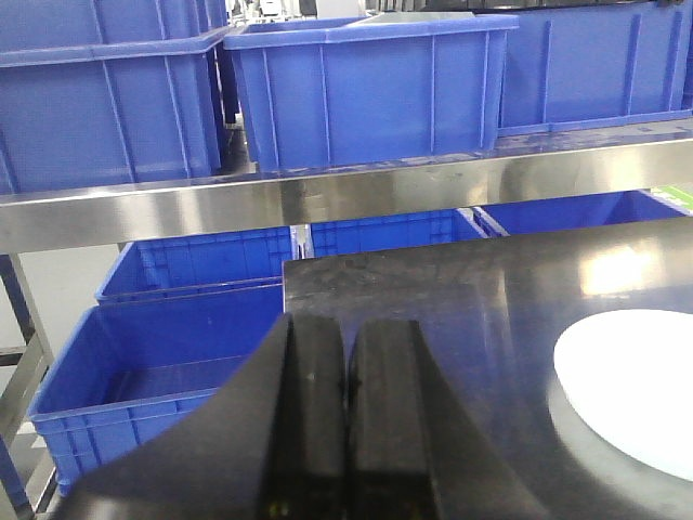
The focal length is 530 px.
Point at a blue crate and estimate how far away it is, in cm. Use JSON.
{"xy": [141, 363], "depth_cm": 122.9}
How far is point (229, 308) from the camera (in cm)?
121.0
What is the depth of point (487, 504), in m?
0.064
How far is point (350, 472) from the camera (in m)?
0.076
